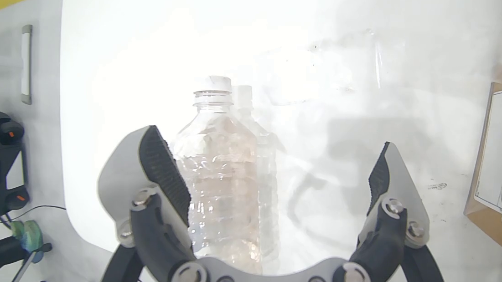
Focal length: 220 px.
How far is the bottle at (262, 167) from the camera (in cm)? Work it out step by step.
Physical size: about 16.3 cm
Edge pixels: (248, 86), (278, 255)
Size in the image = sqrt((278 - 248)^2 + (255 - 86)^2) = 172 px
Depth = focal length * physical size / size in the image = 220 * 16.3 / 172 = 20.8 cm
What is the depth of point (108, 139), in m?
0.25
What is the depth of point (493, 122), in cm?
14.4
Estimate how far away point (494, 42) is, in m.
0.14
